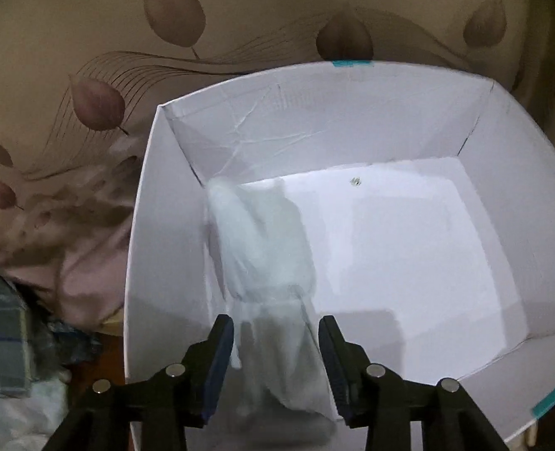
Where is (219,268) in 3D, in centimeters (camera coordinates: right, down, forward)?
(-4.8, 3.5, 20.5)

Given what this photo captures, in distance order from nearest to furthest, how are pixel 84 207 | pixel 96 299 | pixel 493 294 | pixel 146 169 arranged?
pixel 146 169 < pixel 493 294 < pixel 84 207 < pixel 96 299

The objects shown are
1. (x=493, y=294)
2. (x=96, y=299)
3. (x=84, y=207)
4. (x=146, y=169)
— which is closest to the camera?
(x=146, y=169)

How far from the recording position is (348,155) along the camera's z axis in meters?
0.231

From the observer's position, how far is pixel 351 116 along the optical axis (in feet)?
0.628

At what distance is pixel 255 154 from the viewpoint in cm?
21.6

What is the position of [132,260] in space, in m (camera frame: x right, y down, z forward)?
(-0.062, 0.014, 0.097)

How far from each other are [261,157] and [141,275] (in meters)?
0.152

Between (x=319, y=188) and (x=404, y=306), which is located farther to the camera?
(x=319, y=188)

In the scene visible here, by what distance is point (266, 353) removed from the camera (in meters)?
0.170

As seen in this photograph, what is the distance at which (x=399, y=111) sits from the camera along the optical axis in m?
0.186

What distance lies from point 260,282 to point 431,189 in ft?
0.618

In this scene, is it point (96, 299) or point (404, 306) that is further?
point (96, 299)

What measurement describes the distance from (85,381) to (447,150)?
106.7cm

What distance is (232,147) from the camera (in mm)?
203

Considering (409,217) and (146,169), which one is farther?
(409,217)

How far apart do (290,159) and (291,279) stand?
0.107 metres

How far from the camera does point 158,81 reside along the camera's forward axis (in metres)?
0.234

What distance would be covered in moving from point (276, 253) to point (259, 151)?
3.45 inches

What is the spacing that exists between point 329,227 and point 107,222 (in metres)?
0.416

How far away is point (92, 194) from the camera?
12.89 inches

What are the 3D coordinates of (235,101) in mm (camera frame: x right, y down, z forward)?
(-30, -90, 167)

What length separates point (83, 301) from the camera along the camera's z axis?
16.14 inches
